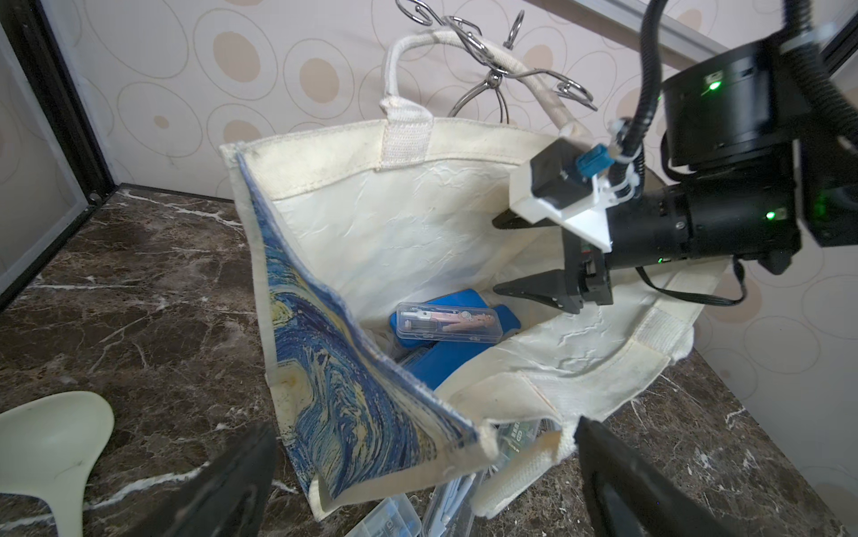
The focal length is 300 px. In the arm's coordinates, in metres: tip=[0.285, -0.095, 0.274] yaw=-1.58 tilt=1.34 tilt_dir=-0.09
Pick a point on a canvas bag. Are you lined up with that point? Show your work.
Canvas bag: at (348, 242)
Going straight down, the gripper lands at: (426, 437)
Gap right in the image ≈ -0.043 m
Gap up in the image ≈ 0.148 m
Image right, in the arm's axes = (cos(yaw), sin(yaw)) = (cos(-1.58), sin(-1.58)) = (-0.009, -1.000)
Image up, in the arm's axes = (-sin(yaw), cos(yaw)) = (1.000, -0.009)
Move = gap right · image right + gap up · image up = -0.043 · (-0.009, -1.000) + 0.148 · (1.000, -0.009) = (0.148, 0.042) m
Target = tip + move = (0.285, -0.095) + (0.148, 0.042) = (0.433, -0.053) m
Distance to move = √(0.148² + 0.042²) = 0.154 m
Lined up (within 0.02 m)? 0.154 ≥ 0.02, so no
